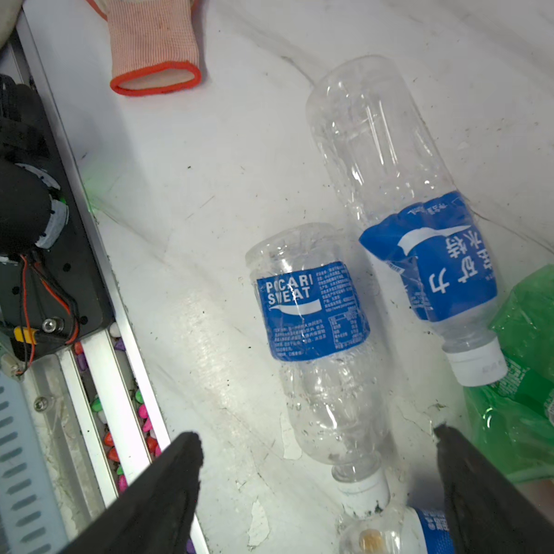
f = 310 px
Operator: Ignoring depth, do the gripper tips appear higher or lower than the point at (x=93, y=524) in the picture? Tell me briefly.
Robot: In the picture, the gripper tips appear higher than the point at (x=93, y=524).
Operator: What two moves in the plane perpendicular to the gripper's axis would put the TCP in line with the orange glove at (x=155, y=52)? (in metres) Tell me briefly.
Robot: Move 0.12 m to the left and 0.12 m up.
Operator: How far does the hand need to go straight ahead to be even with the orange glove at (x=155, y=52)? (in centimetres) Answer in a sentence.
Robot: Only counting the approach direction, the orange glove at (x=155, y=52) is forward of the fingertip plane by 23 cm.
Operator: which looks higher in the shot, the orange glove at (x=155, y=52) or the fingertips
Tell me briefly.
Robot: The orange glove at (x=155, y=52) is higher in the shot.
